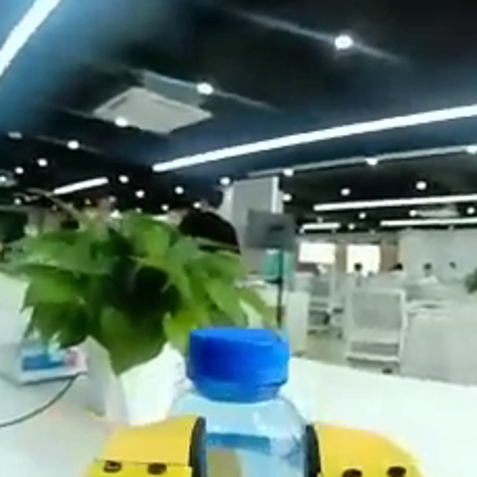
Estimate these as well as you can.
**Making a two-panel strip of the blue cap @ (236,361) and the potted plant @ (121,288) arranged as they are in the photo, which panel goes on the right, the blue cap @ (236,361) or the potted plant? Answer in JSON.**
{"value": "the blue cap"}

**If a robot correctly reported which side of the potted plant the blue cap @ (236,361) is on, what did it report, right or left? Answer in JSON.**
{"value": "right"}

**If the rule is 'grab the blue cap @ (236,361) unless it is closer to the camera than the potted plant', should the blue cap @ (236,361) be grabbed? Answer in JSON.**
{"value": "no"}

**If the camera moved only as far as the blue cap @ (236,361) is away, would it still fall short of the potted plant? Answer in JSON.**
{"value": "yes"}

